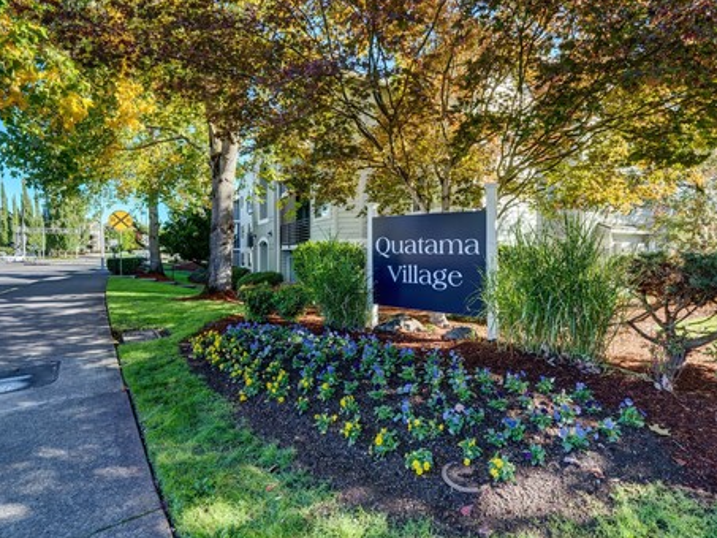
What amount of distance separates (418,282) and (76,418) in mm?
3749

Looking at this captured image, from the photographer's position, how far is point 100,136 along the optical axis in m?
8.65

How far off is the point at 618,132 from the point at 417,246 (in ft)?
10.1

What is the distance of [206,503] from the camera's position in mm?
2586

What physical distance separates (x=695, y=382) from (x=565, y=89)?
3.12m

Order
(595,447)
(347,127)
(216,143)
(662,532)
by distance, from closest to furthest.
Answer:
(662,532), (595,447), (347,127), (216,143)

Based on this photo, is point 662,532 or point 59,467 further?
point 59,467

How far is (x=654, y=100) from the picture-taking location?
192 inches

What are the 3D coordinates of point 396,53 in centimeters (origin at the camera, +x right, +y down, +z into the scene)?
(47, -262, 514)

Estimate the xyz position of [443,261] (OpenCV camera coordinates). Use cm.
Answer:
(104, -9, 517)

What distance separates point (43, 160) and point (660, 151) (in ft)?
35.8

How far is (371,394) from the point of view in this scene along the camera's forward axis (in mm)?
3545

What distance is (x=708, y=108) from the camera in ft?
14.1

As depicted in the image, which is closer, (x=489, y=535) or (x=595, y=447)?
(x=489, y=535)

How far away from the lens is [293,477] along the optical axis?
9.23ft

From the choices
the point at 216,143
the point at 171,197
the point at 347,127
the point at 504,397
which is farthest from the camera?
the point at 171,197

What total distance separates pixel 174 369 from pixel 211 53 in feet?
12.3

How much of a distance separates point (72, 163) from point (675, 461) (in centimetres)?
874

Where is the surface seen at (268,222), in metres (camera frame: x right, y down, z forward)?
(-4.20, -2.24, 20.61)

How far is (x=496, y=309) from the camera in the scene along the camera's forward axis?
4471mm

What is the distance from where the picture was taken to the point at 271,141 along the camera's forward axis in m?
5.90

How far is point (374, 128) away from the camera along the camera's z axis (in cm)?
699
